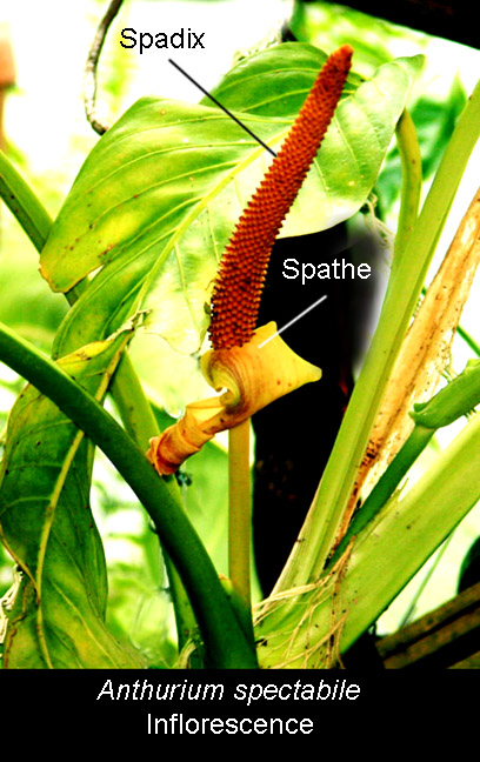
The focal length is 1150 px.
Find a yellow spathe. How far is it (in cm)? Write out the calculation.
Location: (238, 396)
Edges: (151, 461), (288, 347)
Size in the image = sqrt((288 - 151)^2 + (461 - 347)^2) = 178 px
Actual size ≈ 9.5 cm
Depth = focal length * actual size / size in the image = 1150 * 9.5 / 178 = 61.4 cm
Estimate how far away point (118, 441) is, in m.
0.591
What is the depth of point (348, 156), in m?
0.616
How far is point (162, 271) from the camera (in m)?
0.603
